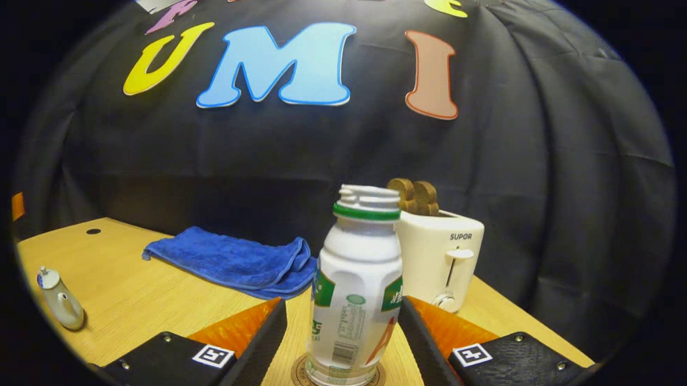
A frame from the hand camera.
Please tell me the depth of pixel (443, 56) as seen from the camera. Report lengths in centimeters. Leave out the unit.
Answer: 45.2
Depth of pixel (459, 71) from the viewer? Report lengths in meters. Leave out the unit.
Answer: 0.457
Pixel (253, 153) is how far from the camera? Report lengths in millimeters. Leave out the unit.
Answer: 420
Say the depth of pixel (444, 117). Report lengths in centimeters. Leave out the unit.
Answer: 45.7
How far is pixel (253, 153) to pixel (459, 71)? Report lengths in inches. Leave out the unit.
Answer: 22.5
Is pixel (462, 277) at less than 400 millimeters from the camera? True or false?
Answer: true
